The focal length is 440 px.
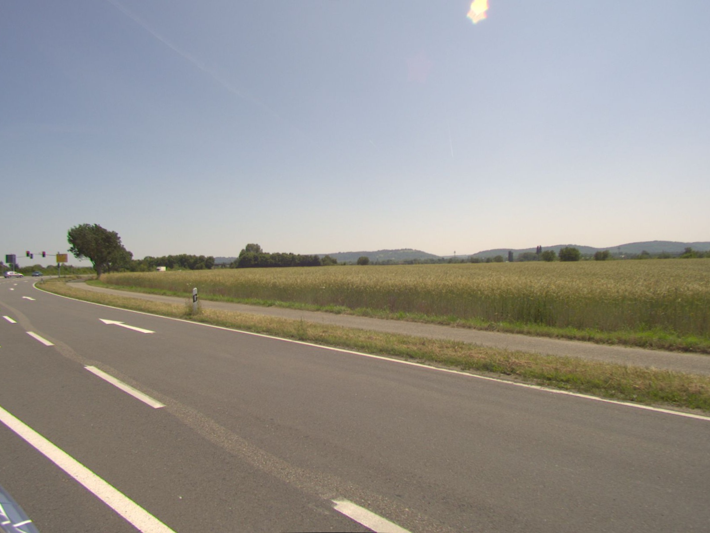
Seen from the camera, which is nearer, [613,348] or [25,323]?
[613,348]

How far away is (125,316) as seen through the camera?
16.1m

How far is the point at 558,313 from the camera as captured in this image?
42.0 ft

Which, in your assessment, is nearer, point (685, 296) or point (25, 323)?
point (685, 296)

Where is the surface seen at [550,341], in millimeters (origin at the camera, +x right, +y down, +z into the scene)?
(4510, 1685, 10473)

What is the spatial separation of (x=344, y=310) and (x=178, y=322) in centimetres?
596

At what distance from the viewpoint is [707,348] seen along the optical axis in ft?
29.1

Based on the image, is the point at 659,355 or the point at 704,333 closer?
the point at 659,355

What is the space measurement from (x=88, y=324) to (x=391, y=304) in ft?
34.1

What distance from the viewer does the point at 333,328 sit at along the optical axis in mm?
11636

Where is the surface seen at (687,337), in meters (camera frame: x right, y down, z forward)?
(7.18, 1.50, 9.90)

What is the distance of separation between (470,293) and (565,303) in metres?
2.92

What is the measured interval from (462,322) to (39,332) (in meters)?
11.8

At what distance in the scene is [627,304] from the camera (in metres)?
11.8

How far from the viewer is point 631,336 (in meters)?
9.94

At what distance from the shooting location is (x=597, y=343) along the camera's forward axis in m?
10.2

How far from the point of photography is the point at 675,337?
9.57 m

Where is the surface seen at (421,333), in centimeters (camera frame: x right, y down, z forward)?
(170, 168, 1153)

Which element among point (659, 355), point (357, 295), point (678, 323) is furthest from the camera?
point (357, 295)

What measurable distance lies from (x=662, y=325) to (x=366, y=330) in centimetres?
724

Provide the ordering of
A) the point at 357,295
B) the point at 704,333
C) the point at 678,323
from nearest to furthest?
the point at 704,333 → the point at 678,323 → the point at 357,295

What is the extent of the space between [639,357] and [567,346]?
4.87 ft

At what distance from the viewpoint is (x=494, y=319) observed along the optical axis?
46.3ft
